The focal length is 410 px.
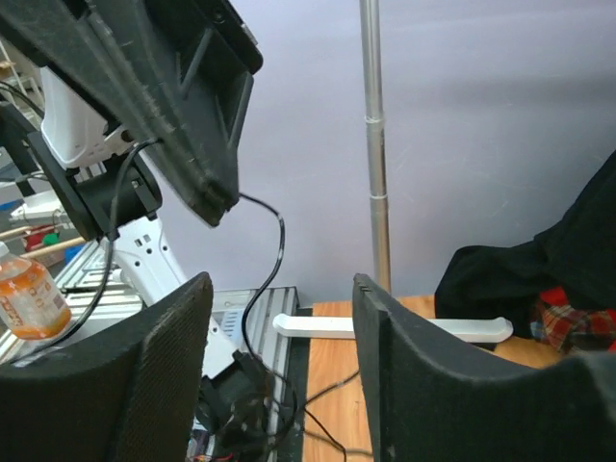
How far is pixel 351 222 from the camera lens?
2.385 feet

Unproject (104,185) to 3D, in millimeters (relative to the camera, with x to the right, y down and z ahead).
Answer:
(-215, -48, 431)

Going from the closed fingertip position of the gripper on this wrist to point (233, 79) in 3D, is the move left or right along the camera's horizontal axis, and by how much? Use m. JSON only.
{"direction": "left", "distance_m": 0.021}

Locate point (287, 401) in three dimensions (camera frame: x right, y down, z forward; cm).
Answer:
(-3.1, 25.0, 60.5)

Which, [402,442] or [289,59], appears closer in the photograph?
[402,442]

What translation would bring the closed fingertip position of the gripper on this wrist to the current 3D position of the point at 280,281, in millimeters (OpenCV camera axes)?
(-46, 80, 665)

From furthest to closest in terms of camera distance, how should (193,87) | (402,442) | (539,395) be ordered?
(193,87) → (402,442) → (539,395)

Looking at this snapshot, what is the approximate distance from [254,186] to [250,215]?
0.060 m

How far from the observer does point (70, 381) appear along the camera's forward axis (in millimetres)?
56

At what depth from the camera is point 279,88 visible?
1.997ft

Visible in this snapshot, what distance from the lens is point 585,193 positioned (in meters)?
0.416

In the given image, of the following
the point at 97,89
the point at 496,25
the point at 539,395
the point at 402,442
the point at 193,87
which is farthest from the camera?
the point at 496,25

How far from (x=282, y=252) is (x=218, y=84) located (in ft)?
2.018

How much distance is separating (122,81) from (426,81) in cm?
55.2

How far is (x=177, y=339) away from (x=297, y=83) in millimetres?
554

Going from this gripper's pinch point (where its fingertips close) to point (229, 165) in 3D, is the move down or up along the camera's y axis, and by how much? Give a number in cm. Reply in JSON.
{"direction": "up", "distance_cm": 3.8}

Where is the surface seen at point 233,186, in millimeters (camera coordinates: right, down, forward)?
(-21, -13, 116)

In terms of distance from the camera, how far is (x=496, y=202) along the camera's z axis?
685 millimetres

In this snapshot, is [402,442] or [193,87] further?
[193,87]

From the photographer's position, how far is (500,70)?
1.890 ft

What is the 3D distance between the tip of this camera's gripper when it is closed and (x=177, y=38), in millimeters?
98

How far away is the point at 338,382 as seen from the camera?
617mm

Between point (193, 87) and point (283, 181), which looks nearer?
point (193, 87)

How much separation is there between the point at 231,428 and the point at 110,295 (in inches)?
20.76

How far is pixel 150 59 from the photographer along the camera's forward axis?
11.5cm

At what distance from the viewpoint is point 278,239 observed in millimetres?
760

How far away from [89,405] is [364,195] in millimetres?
653
